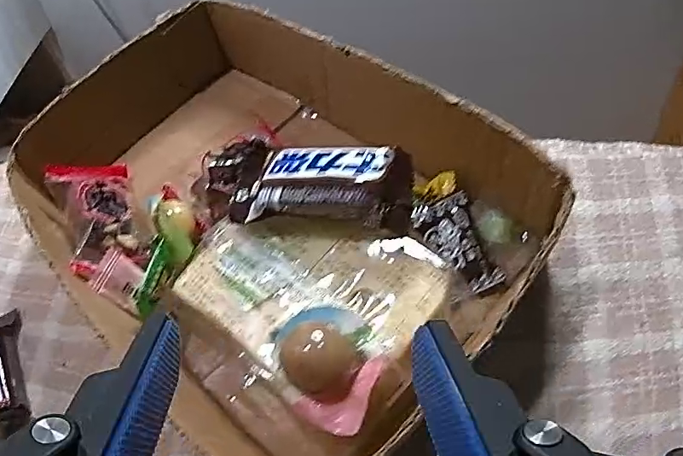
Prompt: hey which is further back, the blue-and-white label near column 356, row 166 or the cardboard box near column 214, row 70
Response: The cardboard box.

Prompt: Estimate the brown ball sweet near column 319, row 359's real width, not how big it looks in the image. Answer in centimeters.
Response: 2.9 cm.

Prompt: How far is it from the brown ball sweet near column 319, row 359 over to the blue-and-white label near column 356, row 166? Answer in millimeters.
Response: 80 mm.

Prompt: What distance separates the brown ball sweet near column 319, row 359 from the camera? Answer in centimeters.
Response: 17.4 cm.

